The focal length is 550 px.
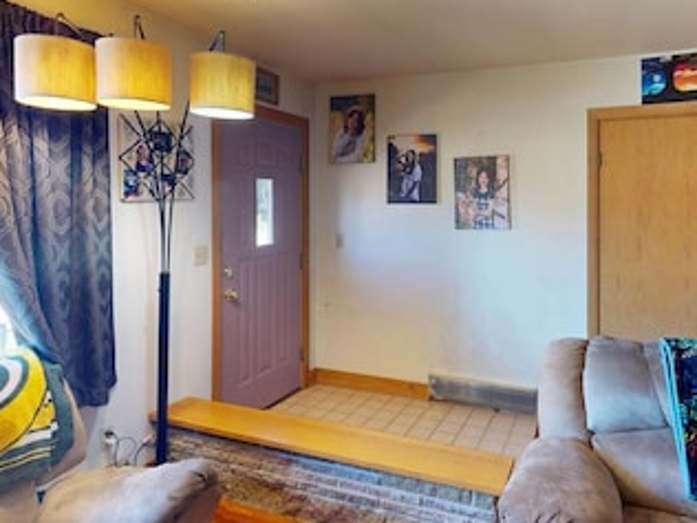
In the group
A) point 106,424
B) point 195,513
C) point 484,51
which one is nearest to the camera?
point 195,513

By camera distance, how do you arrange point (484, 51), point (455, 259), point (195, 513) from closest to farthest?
1. point (195, 513)
2. point (484, 51)
3. point (455, 259)

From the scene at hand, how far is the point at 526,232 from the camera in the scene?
11.4 ft

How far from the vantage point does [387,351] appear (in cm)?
397

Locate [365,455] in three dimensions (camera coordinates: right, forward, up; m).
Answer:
(0.08, 2.27, -0.80)

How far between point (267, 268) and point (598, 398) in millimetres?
2385

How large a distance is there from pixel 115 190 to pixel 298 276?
5.39 feet

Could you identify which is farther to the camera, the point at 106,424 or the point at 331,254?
the point at 331,254

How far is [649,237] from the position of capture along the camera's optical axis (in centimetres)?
316

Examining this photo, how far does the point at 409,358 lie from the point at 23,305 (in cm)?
248

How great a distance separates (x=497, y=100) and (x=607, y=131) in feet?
2.37

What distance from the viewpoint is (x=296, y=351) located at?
4009 mm

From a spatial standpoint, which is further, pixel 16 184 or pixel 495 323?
pixel 495 323

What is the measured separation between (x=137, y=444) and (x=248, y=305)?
1.05 m

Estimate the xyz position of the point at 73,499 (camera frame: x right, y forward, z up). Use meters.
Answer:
(-0.76, 1.64, -0.67)

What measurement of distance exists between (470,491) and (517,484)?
638mm

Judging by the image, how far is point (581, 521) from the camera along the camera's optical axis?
1.27 m

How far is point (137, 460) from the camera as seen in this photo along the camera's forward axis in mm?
2747

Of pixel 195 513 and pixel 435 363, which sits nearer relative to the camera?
pixel 195 513

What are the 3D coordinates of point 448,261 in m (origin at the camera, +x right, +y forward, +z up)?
(0.71, 3.73, 0.00)

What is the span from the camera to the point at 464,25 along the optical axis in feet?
8.93

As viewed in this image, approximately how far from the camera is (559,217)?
337 cm

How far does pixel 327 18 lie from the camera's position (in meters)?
2.72
